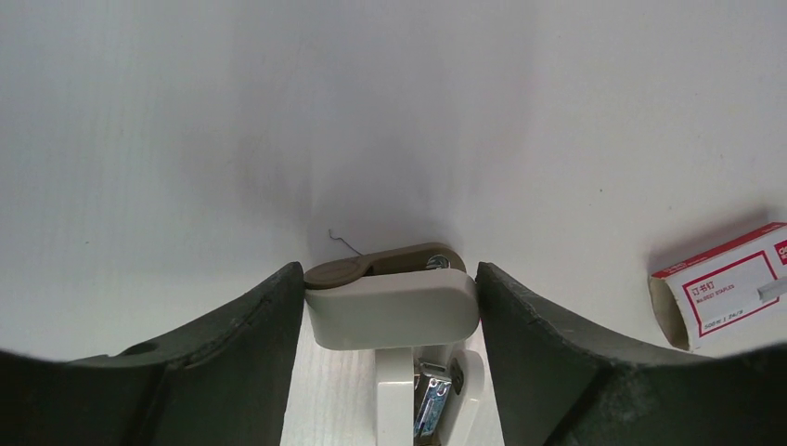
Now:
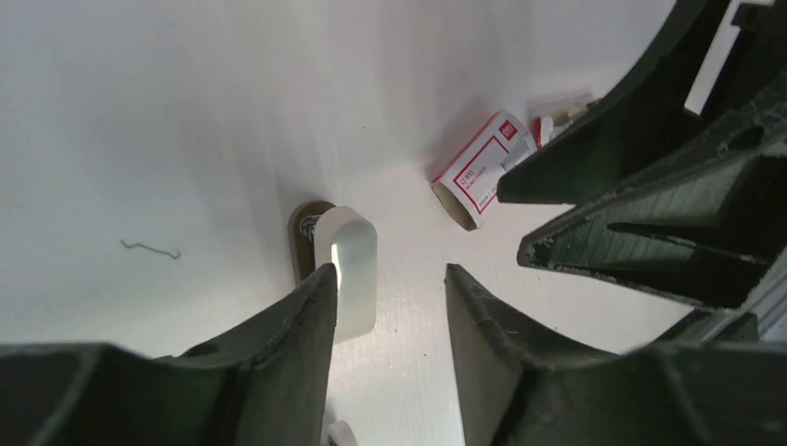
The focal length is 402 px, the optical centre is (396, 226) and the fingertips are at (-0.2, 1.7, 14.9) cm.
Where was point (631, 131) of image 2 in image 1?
out of view
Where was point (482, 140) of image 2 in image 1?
[744, 252]
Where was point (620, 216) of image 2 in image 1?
out of view
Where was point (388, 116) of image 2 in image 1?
[634, 186]
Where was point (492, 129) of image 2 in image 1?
[764, 243]
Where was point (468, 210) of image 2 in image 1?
[686, 326]
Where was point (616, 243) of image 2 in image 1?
out of view
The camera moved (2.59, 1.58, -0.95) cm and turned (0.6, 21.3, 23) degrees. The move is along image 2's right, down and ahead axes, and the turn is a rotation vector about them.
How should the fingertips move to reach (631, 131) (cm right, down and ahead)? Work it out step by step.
Match in image 1: out of view, so can't triangulate
Depth by eye ~ 18.5 cm
Right of the camera = (x - centre x) * depth / focal length = (631 - 396) * 18.5 / 402 = 10.8 cm
Down from the camera = (y - centre y) * depth / focal length = (131 - 226) * 18.5 / 402 = -4.4 cm
From the fingertips = (right, down, depth) - fingertips = (10.8, -4.4, 18.5) - (-0.2, 1.7, 14.9) = (11.0, -6.1, 3.6) cm
Is that point where the fingertips would close? no
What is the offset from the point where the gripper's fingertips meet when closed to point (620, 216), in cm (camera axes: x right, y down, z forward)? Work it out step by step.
Match in image 1: out of view, so can't triangulate
Depth by eye ~ 14.3 cm
Right of the camera = (x - centre x) * depth / focal length = (620 - 396) * 14.3 / 402 = 8.0 cm
Down from the camera = (y - centre y) * depth / focal length = (216 - 226) * 14.3 / 402 = -0.4 cm
From the fingertips = (right, down, depth) - fingertips = (8.0, -0.4, 14.3) - (-0.2, 1.7, 14.9) = (8.2, -2.1, -0.6) cm
Is that point where the fingertips would close? no
